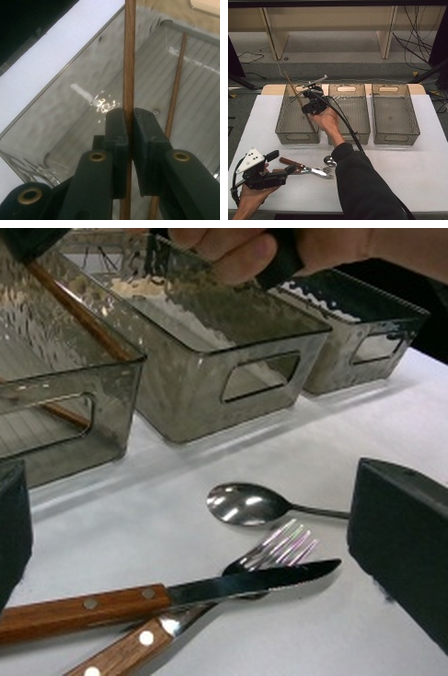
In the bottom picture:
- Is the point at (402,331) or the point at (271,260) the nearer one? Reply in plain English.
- I'd say the point at (271,260).
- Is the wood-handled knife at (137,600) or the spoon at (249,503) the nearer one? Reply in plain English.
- I'd say the wood-handled knife.
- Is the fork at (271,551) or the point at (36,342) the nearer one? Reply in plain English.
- I'd say the fork at (271,551).
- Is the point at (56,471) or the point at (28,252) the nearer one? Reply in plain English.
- I'd say the point at (28,252).
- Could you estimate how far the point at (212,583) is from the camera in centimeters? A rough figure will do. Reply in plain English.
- Its depth is about 20 cm.
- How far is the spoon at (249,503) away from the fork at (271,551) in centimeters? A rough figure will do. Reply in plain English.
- I get 4 cm.
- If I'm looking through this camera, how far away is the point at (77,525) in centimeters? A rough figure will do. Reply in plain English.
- 22 cm, roughly.
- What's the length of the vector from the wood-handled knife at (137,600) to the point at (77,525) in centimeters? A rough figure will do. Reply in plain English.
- 6 cm
